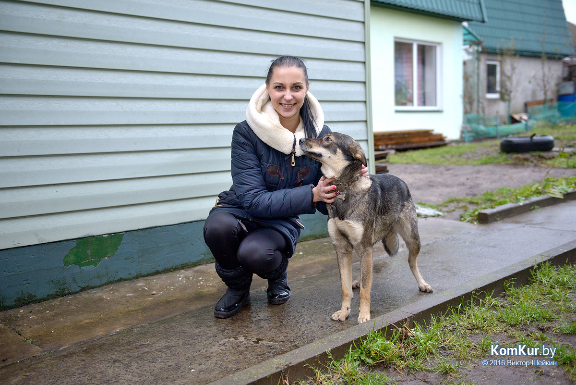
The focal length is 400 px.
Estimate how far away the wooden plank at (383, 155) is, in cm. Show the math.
Opposite edges: (374, 153), (392, 152)
True size: about 34.4 cm
Size in pixels = sqrt((392 - 374)^2 + (153 - 152)^2) = 18 px
Depth = focal length * true size / size in pixels = 400 * 34.4 / 18 = 764.4 cm
